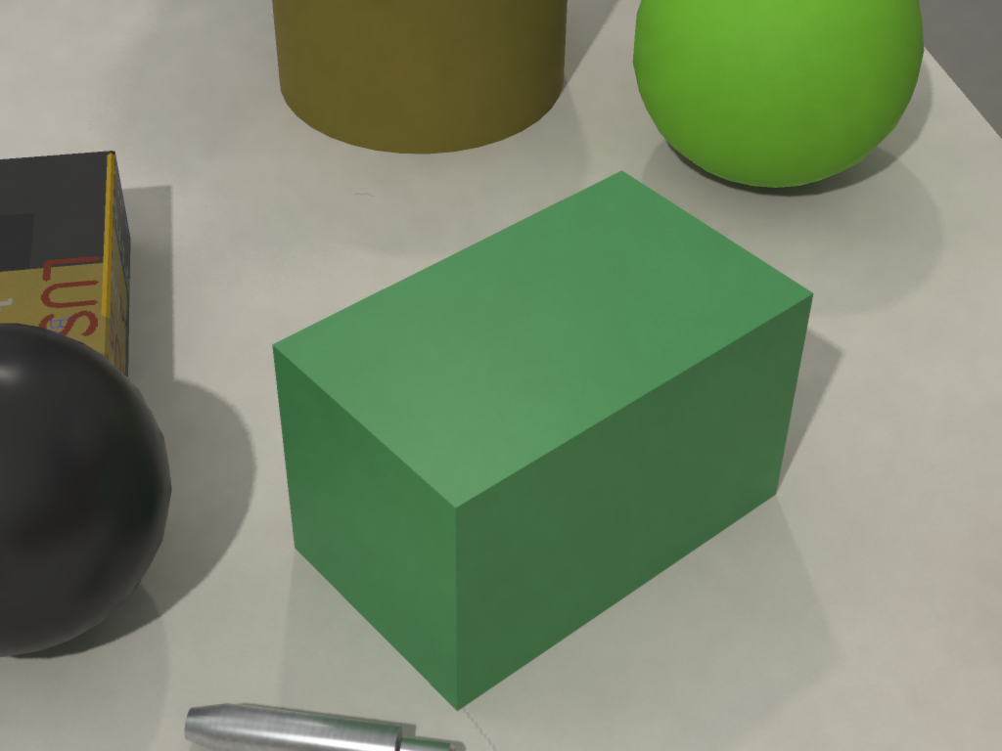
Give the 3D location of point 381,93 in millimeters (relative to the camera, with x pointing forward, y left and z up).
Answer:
(456, 34, 81)

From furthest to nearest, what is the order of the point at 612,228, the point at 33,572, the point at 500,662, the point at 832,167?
the point at 832,167 → the point at 612,228 → the point at 500,662 → the point at 33,572

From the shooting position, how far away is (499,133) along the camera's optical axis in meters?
0.47

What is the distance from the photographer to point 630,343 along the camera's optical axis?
12.35 inches

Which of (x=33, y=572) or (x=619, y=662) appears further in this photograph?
(x=619, y=662)

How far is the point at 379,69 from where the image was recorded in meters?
0.45

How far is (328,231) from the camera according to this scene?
439mm

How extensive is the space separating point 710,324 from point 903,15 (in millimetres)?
145

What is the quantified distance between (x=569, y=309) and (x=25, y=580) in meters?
0.12

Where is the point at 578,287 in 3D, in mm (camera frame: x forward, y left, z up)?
(327, -16, 18)

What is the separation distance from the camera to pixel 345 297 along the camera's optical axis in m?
0.42

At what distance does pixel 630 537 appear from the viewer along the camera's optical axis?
1.082 ft

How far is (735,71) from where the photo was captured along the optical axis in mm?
411

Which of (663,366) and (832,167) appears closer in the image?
(663,366)

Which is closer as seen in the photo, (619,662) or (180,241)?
(619,662)

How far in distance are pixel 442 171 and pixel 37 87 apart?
13.4 centimetres

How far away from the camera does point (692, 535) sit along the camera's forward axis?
349 millimetres

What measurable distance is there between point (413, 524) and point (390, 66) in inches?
7.54

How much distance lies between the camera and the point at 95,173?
407 mm

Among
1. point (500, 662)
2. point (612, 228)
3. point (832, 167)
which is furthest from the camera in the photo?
point (832, 167)

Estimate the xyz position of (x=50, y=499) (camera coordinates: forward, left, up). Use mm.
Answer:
(290, 83, -23)

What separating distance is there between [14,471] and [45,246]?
0.11m
